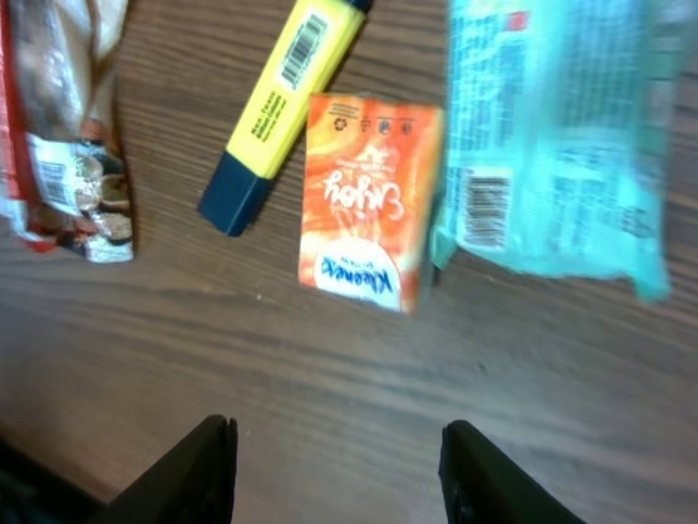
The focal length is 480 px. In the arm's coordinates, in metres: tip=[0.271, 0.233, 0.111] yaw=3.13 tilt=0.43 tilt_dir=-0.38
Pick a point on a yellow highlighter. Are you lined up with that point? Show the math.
Yellow highlighter: at (325, 21)
Where the gripper would land: (455, 282)
Offset right in the image ≈ -0.052 m
Offset up in the image ≈ 0.097 m
Image right, in the arm's axes = (cos(yaw), sin(yaw)) = (cos(3.13), sin(3.13)) = (-1.000, 0.012)
Image up, in the arm's axes = (-sin(yaw), cos(yaw)) = (-0.012, -1.000)
Move = offset right × image right + offset up × image up = -0.052 × (-1.000, 0.012) + 0.097 × (-0.012, -1.000) = (0.051, -0.098) m
New position = tip + move = (0.271, 0.233) + (0.051, -0.098) = (0.322, 0.135) m
Length of the move = √(0.051² + (-0.098)²) = 0.110 m
Lined up (within 0.02 m)? 0.110 ≥ 0.02, so no
